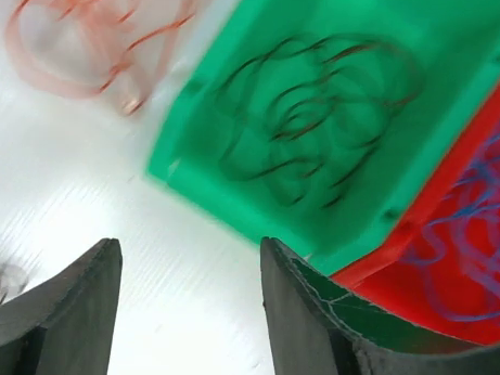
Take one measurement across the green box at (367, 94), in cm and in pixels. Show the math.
Actual size ≈ 11.9 cm
Edge pixels: (237, 8), (449, 148)
Size in pixels = √((449 − 237)² + (148 − 8)²) = 254 px
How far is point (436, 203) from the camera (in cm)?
21.9
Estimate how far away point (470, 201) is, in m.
0.270
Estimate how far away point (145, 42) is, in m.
0.297
